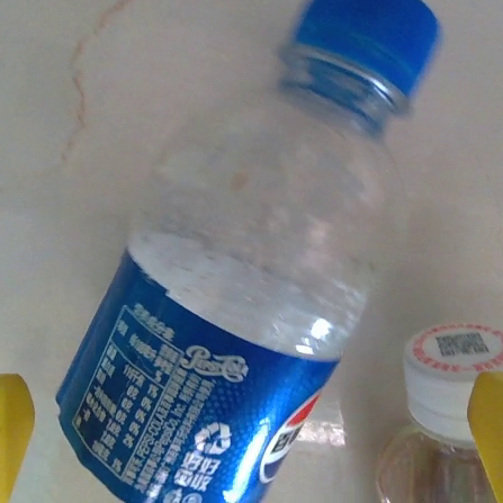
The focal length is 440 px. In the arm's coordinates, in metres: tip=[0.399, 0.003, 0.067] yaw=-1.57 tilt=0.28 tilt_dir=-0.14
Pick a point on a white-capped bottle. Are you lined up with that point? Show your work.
White-capped bottle: pixel (466, 357)
Spot straight below the gripper: (249, 396)
Error right in the image ≈ 0.056 m
Error up in the image ≈ -0.001 m
Image right, in the arm's axes = (cos(yaw), sin(yaw)) = (cos(-1.57), sin(-1.57)) = (0.001, -1.000)
Image up, in the arm's axes = (-sin(yaw), cos(yaw)) = (1.000, 0.001)
Move = error right · image right + error up · image up = 0.056 · (0.001, -1.000) + (-0.001) · (1.000, 0.001) = (-0.001, -0.056) m
New position = tip + move = (0.399, 0.003) + (-0.001, -0.056) = (0.398, -0.053) m
Length of the move = √((-0.001)² + (-0.056)²) = 0.056 m
Lined up (within 0.02 m)? 0.056 ≥ 0.02, so no
